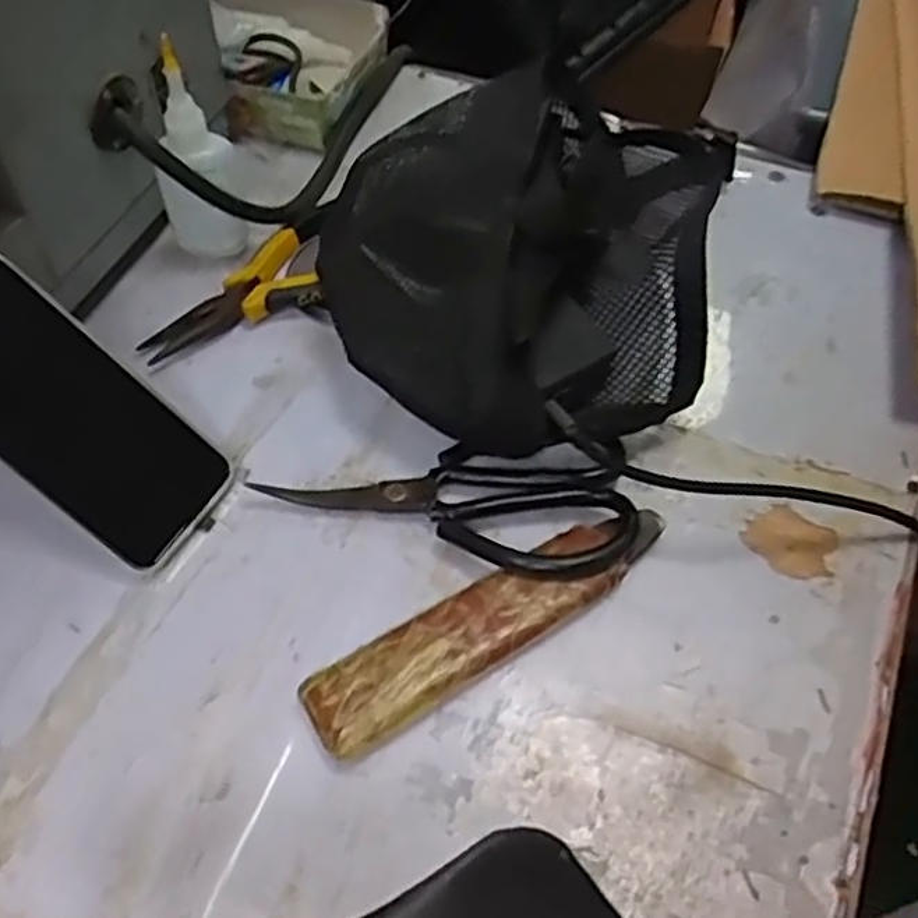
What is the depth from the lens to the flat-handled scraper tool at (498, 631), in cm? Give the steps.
Edges: (311, 727), (662, 523)
Actual span across the line of sight ≈ 18.7 cm
Span in pixels = sqrt((662 - 311)^2 + (727 - 523)^2) = 406 px
Focal length ≈ 870 px
Distance = focal length * actual span / span in pixels = 870 * 18.7 / 406 = 40.1 cm
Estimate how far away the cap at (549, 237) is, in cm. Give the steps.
Edges: (315, 260), (706, 260)
Actual span across the line of sight ≈ 22.2 cm
Span in pixels = 706 - 315 = 391 px
Distance = focal length * actual span / span in pixels = 870 * 22.2 / 391 = 49.4 cm
